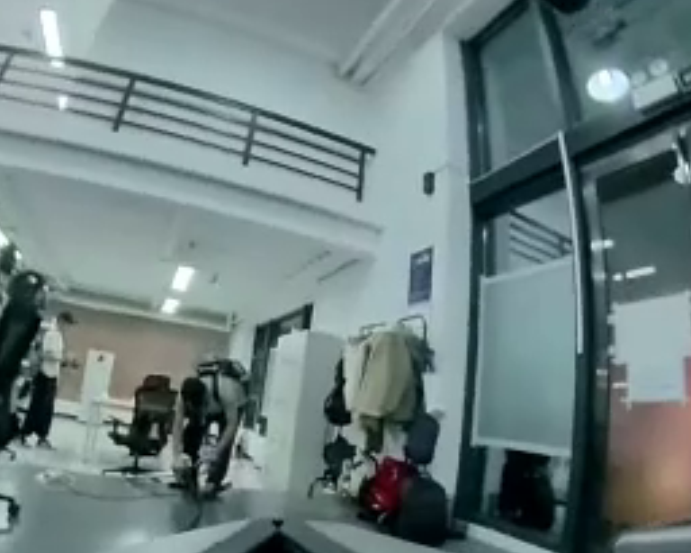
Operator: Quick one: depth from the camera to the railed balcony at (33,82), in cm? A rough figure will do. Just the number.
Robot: 317
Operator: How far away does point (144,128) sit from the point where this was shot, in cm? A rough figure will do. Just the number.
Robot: 360
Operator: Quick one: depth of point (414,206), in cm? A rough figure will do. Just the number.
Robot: 382
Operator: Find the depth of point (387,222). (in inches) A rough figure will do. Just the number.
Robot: 164
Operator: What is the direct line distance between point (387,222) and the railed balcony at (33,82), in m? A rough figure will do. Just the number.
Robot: 3.85
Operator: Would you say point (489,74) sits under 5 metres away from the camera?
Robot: Yes
